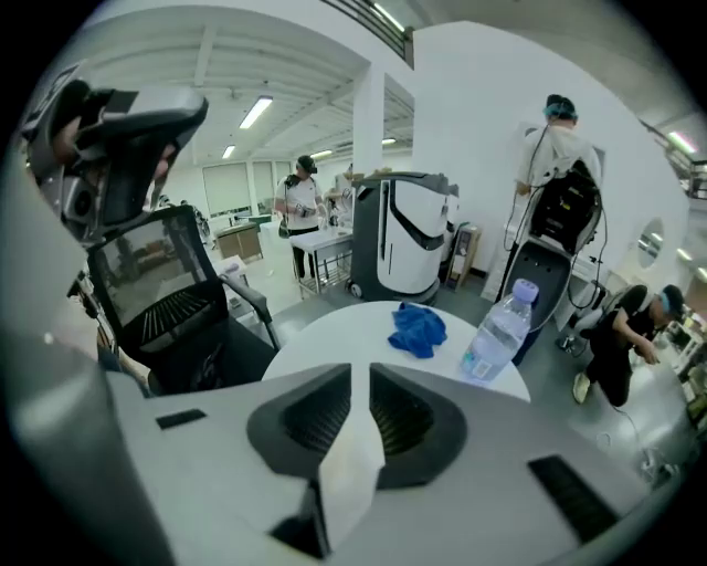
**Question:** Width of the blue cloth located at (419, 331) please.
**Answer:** It's about 11.3 centimetres across.

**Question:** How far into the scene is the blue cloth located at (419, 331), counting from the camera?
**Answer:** 30.0 centimetres from the camera.

